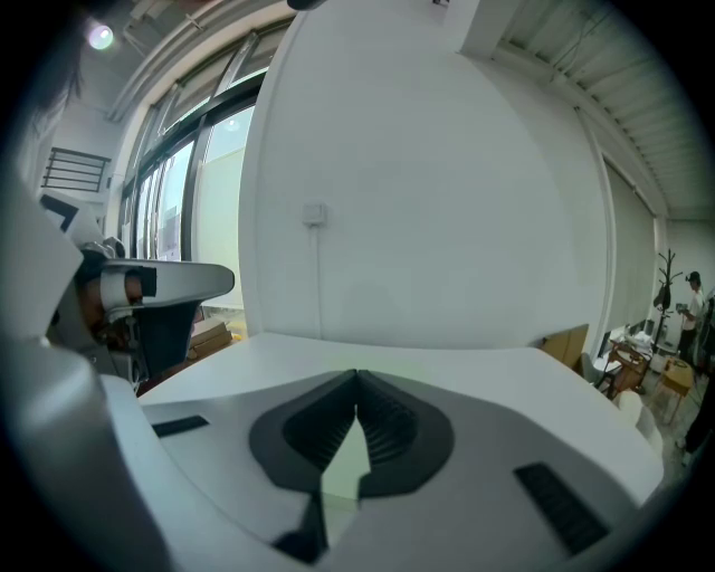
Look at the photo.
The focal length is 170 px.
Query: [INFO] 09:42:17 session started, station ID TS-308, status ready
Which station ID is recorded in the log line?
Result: TS-308
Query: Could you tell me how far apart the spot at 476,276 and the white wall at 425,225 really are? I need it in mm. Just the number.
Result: 283
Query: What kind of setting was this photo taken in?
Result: An indoor room
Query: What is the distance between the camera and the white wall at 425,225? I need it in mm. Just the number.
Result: 573
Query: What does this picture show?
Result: A fisheye view past a gripper with dark jaws shows a bare white table against a white wall, with tall windows on the left and a person in the background on the right.
